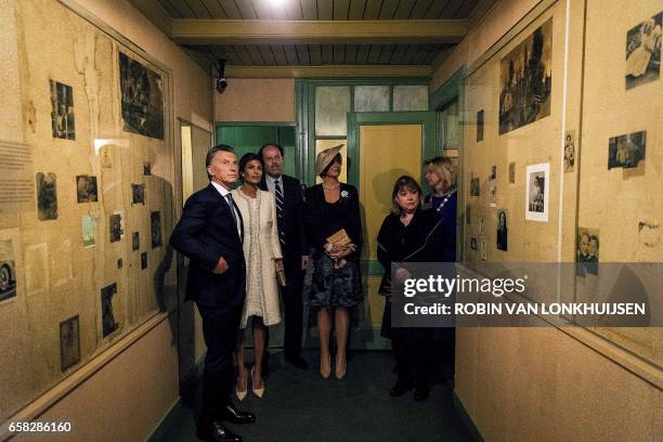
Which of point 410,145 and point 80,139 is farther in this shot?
point 410,145

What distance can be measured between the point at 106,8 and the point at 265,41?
1201 mm

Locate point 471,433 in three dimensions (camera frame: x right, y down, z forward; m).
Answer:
(0.81, 1.22, 2.51)

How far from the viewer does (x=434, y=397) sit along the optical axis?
2998 millimetres

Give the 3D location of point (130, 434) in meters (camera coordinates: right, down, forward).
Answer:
(-0.98, 1.04, 2.13)

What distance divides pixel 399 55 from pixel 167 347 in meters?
2.75

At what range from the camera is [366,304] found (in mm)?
3932

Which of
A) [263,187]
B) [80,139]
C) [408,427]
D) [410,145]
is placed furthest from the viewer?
[410,145]

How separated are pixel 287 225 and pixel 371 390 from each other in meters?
1.33

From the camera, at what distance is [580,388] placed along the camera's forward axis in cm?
144

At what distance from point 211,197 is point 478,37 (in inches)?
70.7

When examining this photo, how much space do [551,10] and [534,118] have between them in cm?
40

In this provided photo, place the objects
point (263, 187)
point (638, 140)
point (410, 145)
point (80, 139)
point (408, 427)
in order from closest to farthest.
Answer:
point (638, 140), point (80, 139), point (408, 427), point (263, 187), point (410, 145)

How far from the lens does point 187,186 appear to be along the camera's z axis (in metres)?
3.30

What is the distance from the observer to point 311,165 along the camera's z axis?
399cm

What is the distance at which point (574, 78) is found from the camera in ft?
4.83

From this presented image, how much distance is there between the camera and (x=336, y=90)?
397 centimetres

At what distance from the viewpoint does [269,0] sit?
252 cm

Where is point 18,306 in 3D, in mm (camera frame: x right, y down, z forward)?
(-982, 267, 1374)

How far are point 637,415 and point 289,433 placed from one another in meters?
1.87

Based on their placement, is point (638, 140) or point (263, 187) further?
point (263, 187)

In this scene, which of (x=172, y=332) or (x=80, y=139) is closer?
(x=80, y=139)

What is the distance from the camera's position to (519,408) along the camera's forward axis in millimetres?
1894
